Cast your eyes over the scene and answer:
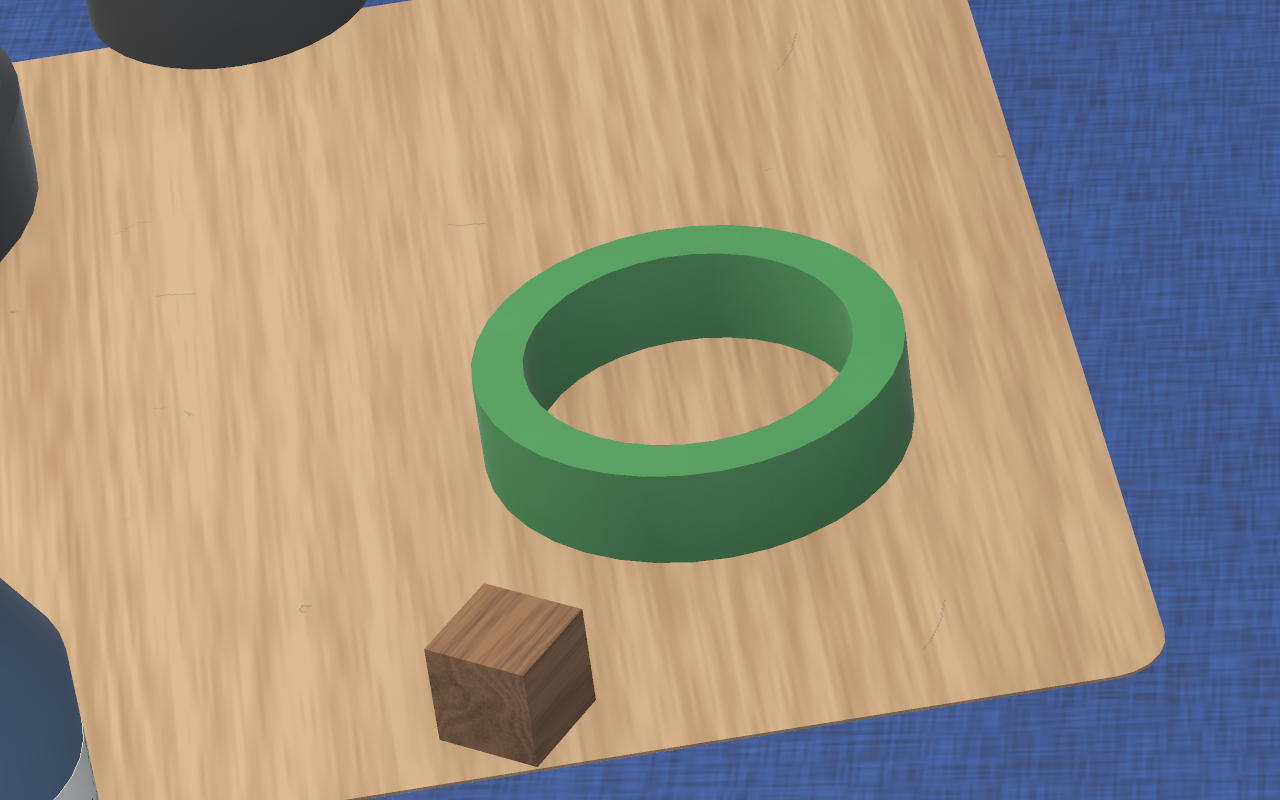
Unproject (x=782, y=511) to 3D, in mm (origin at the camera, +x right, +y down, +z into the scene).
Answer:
(32, 25, 1300)

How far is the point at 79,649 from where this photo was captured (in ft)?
4.272

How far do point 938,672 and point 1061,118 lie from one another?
0.726 feet

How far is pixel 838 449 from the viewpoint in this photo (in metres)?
1.300

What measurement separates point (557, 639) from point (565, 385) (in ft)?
0.425

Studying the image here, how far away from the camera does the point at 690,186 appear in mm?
1429

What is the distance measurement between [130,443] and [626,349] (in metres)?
0.118

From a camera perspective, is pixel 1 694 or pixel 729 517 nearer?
pixel 1 694

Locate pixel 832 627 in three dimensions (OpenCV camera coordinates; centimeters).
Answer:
(4.2, 5.0, 127.8)

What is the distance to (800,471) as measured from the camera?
1296 millimetres

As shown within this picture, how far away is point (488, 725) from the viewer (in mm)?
1250

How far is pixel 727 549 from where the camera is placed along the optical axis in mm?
1301

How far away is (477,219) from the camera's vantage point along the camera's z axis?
142.7 cm

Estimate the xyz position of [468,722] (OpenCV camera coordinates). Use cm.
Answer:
(-3.7, 6.9, 125.3)

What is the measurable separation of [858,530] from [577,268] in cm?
10.4

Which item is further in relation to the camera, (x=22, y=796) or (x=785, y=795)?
(x=785, y=795)

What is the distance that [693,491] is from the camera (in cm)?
129.2

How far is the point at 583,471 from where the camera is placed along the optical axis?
129.6 centimetres

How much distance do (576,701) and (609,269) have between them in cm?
13.9

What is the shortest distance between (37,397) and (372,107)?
5.44 inches
